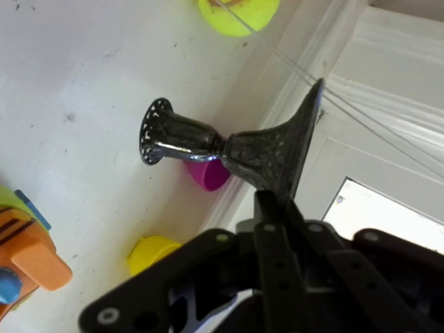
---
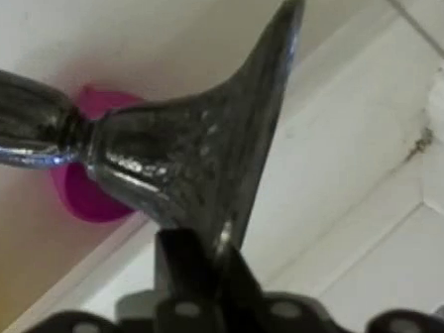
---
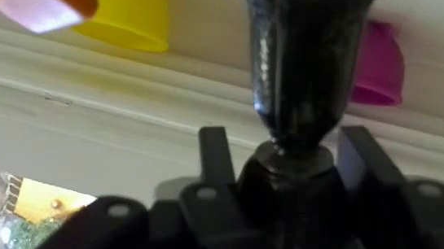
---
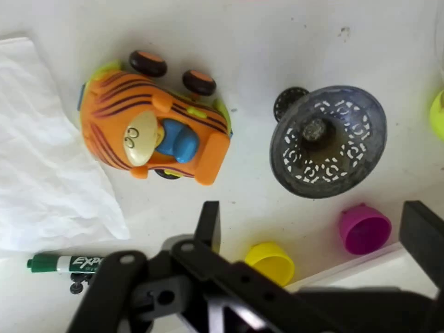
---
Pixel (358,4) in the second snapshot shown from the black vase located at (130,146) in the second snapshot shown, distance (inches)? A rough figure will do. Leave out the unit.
8
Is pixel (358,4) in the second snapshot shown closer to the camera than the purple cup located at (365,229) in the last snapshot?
yes
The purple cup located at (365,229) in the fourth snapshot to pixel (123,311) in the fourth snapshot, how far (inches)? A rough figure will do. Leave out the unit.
15
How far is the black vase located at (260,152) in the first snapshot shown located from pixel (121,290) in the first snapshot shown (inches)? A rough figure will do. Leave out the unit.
4
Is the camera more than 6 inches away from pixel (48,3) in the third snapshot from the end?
yes
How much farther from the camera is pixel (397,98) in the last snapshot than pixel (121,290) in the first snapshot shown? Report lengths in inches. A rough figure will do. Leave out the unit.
10
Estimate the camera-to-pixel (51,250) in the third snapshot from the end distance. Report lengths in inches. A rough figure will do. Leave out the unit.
14
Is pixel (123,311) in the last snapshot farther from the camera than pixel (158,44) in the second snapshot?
no
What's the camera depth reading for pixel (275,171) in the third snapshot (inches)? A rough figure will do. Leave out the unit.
6
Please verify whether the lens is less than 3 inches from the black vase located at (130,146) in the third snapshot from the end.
no
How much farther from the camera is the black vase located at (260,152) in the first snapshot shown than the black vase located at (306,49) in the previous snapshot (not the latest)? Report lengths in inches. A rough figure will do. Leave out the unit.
1
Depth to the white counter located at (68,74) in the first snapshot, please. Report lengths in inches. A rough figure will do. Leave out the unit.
8
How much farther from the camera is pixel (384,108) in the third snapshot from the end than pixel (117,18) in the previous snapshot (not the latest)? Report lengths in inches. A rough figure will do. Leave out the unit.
2
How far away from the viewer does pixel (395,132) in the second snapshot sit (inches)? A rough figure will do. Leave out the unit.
14
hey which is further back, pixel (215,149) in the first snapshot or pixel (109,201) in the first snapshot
pixel (109,201) in the first snapshot
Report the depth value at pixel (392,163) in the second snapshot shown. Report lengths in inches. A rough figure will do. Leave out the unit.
15
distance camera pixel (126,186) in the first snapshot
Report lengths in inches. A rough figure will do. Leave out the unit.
12
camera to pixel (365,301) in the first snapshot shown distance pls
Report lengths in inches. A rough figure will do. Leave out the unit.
3
